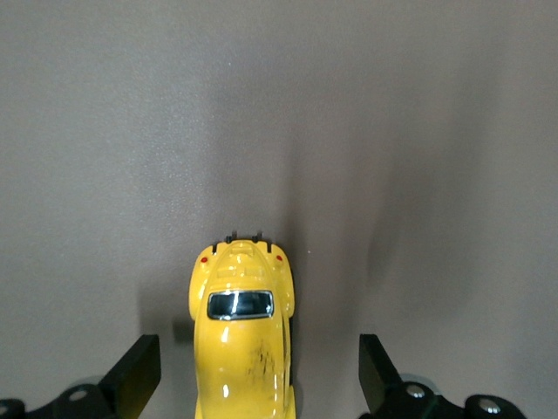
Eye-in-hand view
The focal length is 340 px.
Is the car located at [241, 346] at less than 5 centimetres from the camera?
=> no
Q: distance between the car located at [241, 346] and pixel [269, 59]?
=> Around 121 millimetres.
